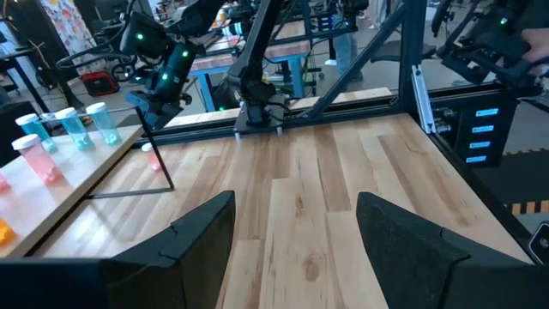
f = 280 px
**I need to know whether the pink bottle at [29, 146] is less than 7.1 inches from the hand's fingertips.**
No

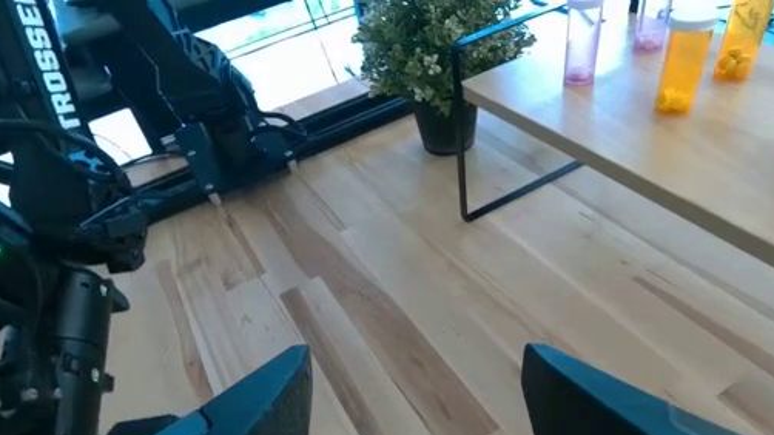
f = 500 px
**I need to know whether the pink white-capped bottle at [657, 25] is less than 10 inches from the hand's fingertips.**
No

